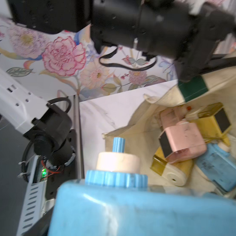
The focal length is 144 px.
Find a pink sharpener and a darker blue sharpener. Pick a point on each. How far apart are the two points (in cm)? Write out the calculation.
Pink sharpener: at (183, 141), depth ≈ 28.9 cm
Darker blue sharpener: at (220, 167), depth ≈ 29.3 cm
Offset across the image ≈ 9.4 cm
Depth offset = 29.3 − 28.9 = 0.4 cm
Total distance = √(offset across the image² + depth offset²) = √(9.4² + 0.4²) = 9.4 cm
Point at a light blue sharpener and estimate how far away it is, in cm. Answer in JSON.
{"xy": [145, 222], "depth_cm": 5.2}
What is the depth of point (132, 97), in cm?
61.2
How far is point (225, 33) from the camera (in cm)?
14.7
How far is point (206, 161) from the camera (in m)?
0.313
